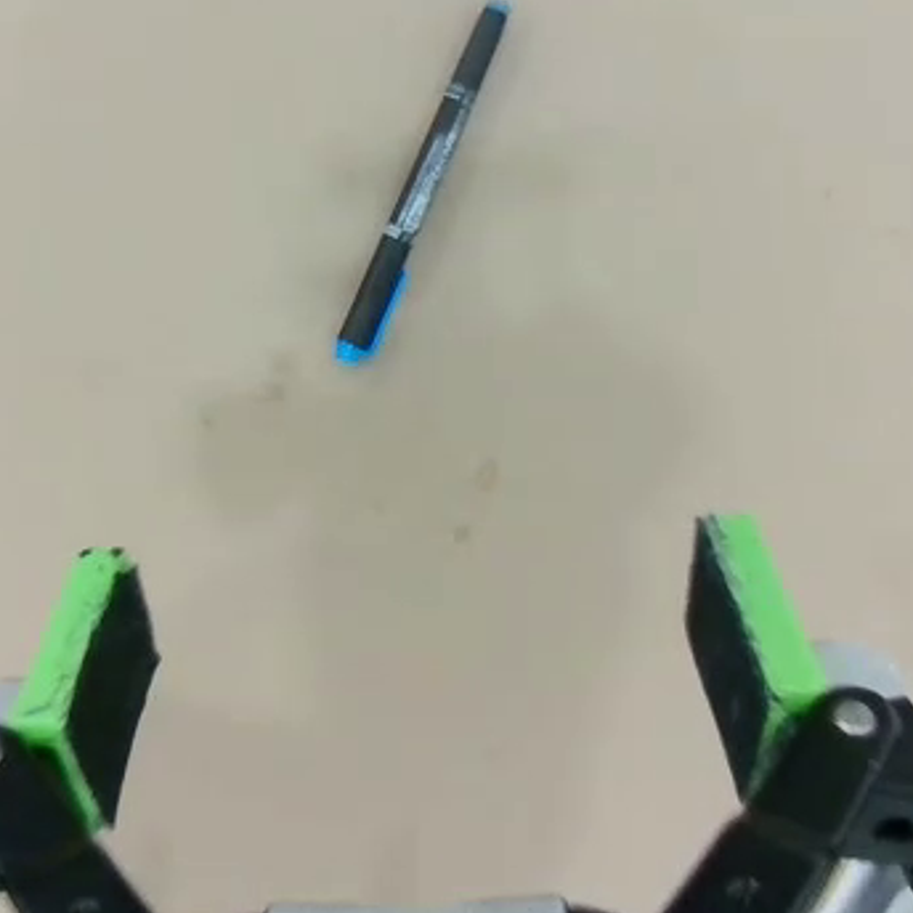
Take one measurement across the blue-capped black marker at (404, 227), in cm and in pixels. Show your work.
Physical size ~ 13.2 cm
Opposite edges: (350, 361), (498, 0)
Apparent size = sqrt((498 - 350)**2 + (361 - 0)**2) = 390 px
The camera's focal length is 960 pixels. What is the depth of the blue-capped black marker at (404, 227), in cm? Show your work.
Depth = focal length * physical size / apparent size = 960 * 13.2 / 390 = 32.5 cm
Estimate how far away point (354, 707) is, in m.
0.336
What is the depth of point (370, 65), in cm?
31.9
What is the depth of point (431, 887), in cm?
34.5
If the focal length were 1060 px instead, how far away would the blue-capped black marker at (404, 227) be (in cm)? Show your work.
Depth = focal length * physical size / apparent size = 1060 * 13.2 / 390 = 35.9 cm
